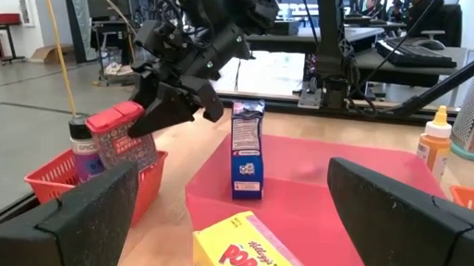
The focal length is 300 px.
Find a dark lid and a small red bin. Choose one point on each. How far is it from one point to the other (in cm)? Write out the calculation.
Dark lid: pixel (79, 130), depth ~ 37.7 cm
Small red bin: pixel (48, 187), depth ~ 35.3 cm
Difference in the image plane ~ 7.1 cm
Depth difference = 37.7 - 35.3 = 2.4 cm
Distance = sqrt(difference in the image plane**2 + depth difference**2) = sqrt(7.1**2 + 2.4**2) = 7.5 cm
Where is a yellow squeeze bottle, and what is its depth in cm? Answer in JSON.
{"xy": [434, 140], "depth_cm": 39.2}
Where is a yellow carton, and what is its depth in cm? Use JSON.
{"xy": [239, 251], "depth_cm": 15.6}
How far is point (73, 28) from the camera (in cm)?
545.6
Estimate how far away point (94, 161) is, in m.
0.386
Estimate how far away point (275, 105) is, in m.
0.756
